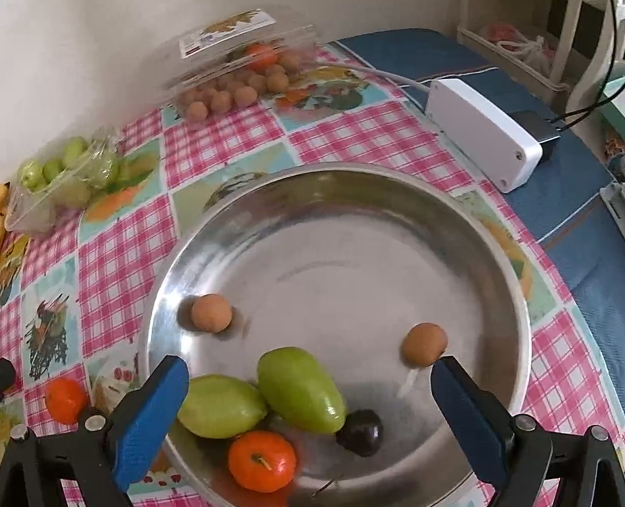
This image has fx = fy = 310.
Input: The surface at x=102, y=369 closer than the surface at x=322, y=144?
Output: yes
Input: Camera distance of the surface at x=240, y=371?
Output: The camera is 18.3 cm from the surface at x=240, y=371.
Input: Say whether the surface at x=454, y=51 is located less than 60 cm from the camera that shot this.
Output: yes
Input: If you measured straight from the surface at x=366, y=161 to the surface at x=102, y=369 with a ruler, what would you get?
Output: Close to 28.2 cm.
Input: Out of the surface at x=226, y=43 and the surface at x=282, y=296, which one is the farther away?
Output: The surface at x=226, y=43 is more distant.
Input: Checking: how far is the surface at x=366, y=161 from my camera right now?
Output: The surface at x=366, y=161 sits about 24.9 cm away.
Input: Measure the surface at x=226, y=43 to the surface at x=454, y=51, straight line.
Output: Approximately 32.3 cm.
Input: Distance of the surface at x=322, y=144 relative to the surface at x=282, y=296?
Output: Best guess: 14.5 cm.
